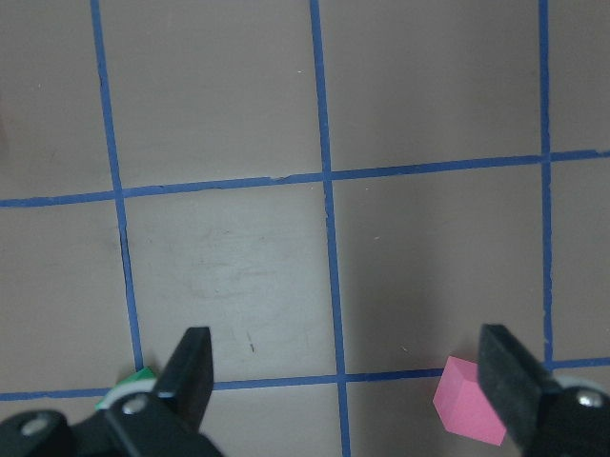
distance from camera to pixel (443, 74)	18.7 in
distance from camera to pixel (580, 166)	19.0 in
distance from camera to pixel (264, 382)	20.6 in
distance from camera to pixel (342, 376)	20.5 in
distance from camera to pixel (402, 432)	20.7 in
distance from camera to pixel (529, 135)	18.9 in
